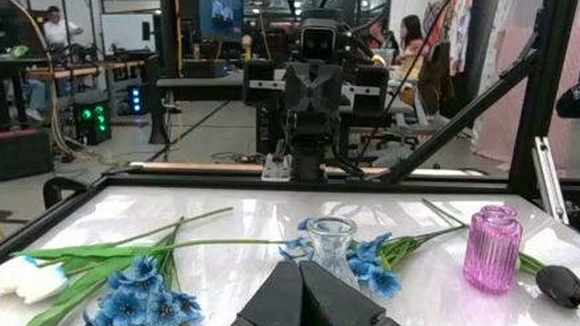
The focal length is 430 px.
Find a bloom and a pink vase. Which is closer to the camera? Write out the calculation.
Bloom: at (124, 308), depth ≈ 34.9 cm
Pink vase: at (490, 260), depth ≈ 42.9 cm
Compare the depths: 34.9 < 42.9
Closer to the camera: bloom
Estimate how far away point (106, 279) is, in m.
0.450
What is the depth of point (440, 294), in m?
0.438
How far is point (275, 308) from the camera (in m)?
0.078
